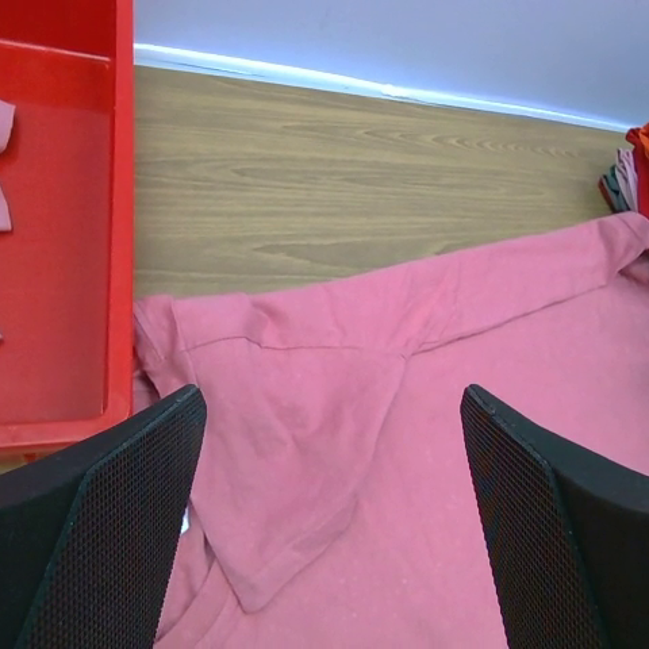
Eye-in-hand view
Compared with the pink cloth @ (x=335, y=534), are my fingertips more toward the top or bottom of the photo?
Top
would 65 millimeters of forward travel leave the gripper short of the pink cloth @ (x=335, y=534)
No
